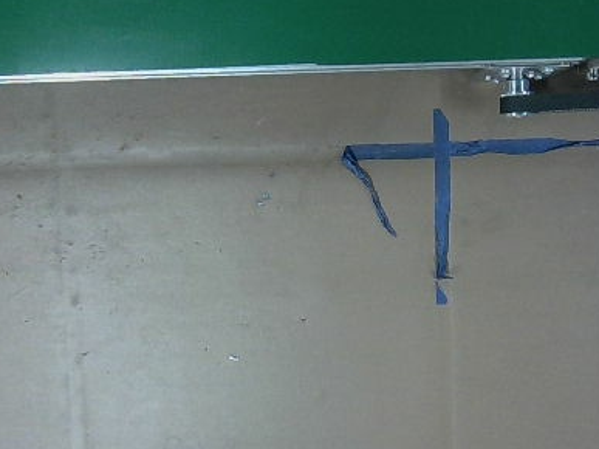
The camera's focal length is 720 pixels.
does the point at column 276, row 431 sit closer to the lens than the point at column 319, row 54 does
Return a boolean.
false
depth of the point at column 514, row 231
18.2 inches
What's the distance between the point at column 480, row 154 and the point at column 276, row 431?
9.0 inches
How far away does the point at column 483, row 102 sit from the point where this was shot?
18.1 inches
